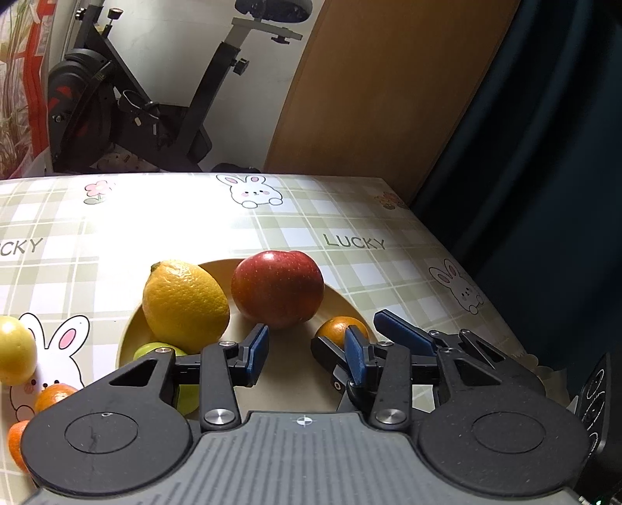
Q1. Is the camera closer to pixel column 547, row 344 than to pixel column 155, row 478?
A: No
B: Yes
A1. A

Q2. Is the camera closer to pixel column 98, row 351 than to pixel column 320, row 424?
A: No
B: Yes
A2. A

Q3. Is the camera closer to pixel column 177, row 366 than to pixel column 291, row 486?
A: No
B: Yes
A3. A

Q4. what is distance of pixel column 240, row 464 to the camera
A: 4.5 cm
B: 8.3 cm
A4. A

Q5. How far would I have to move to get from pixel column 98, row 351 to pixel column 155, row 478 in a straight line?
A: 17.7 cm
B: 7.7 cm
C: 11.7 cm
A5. A

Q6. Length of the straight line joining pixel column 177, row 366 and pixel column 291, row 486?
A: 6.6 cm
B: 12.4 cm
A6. A

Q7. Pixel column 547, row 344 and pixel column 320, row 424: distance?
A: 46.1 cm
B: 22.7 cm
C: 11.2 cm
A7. A

